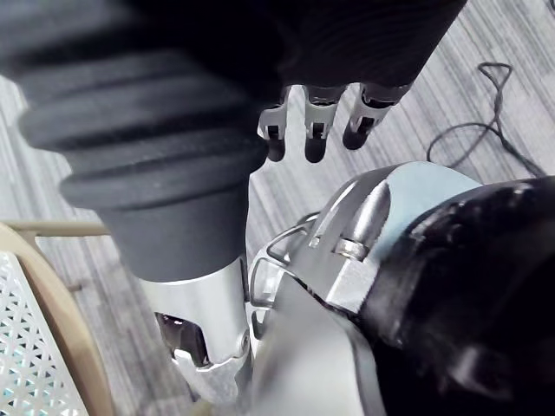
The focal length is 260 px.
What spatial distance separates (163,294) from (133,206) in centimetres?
2.3

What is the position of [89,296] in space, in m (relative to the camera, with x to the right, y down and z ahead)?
(-0.489, 0.217, 0.707)

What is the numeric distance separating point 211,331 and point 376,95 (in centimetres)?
11.5

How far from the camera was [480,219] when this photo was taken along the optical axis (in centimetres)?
6.5

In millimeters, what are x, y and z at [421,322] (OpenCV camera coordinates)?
(37, 26, 65)

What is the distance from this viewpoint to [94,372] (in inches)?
10.33

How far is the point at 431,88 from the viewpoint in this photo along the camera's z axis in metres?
0.55

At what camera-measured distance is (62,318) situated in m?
0.26

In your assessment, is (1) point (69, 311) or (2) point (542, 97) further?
(2) point (542, 97)

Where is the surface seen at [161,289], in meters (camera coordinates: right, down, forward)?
(-0.025, 0.017, 0.061)

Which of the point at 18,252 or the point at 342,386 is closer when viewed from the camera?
the point at 342,386

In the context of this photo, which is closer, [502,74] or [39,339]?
[39,339]

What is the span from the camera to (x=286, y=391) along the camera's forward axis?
0.07m

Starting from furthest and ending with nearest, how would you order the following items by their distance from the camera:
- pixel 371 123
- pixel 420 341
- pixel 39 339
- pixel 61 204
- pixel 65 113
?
pixel 61 204 → pixel 39 339 → pixel 371 123 → pixel 420 341 → pixel 65 113

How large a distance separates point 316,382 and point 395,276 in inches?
1.40

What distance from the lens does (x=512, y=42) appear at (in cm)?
51.5

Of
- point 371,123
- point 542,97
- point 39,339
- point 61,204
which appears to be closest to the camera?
point 371,123

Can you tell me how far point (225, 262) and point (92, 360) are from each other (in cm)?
30.2

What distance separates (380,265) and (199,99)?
0.216 feet

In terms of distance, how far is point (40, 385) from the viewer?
0.714 feet

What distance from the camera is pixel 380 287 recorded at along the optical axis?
3.02 inches

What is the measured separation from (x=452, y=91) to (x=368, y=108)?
54.8cm

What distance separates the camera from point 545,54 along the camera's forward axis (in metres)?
0.50
